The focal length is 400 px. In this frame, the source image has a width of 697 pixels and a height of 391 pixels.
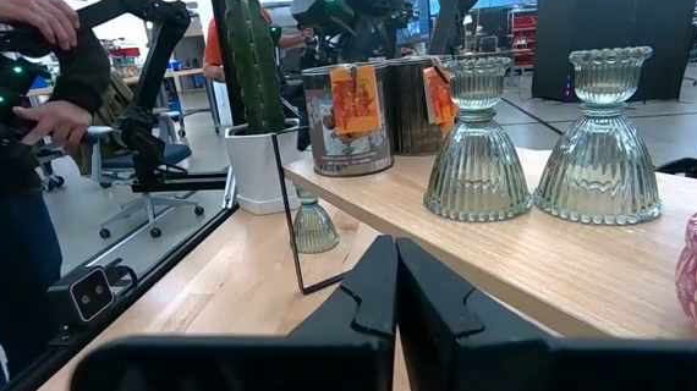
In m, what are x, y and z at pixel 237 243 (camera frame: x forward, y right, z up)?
(0.584, -0.161, -0.070)

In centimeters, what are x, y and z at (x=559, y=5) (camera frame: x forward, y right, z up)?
(470.7, 258.5, 233.0)

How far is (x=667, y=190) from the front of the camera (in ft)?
0.827

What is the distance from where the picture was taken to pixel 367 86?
315 mm

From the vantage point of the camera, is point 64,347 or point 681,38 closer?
point 64,347

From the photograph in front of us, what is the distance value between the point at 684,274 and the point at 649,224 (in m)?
0.097

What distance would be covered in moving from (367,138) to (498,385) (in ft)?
0.982

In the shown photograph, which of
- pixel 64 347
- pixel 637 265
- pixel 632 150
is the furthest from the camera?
pixel 64 347

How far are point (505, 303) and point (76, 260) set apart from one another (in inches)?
103.59

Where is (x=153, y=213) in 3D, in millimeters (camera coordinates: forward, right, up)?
(2926, -1417, -128)

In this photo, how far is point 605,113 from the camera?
217 mm

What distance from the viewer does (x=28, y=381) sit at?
14.05 inches

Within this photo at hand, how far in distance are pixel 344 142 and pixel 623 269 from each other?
0.219 metres

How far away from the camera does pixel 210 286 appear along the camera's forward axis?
1.567ft

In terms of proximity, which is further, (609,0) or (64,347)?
(609,0)

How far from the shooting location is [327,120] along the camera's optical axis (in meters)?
0.333

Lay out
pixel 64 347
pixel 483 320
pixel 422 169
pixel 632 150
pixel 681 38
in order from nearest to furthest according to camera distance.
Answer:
pixel 483 320 < pixel 632 150 < pixel 422 169 < pixel 64 347 < pixel 681 38

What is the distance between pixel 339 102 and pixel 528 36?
545.7 cm

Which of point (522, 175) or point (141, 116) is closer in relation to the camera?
point (522, 175)

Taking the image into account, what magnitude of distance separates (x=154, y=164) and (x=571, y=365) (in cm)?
93.5

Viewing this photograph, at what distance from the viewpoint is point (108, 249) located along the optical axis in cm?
239.1

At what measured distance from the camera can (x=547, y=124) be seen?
409.5cm

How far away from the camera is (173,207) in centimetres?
303.7
